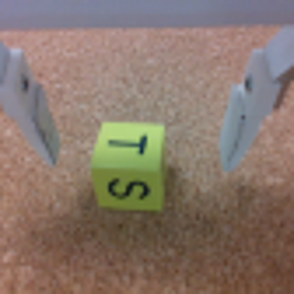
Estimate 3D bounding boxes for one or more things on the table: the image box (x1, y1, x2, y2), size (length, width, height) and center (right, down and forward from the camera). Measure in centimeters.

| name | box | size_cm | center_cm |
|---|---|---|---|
| yellow letter cube | [91, 122, 168, 210] | [3.7, 3.4, 3.4] | [-0.8, 1.1, 20.1] |

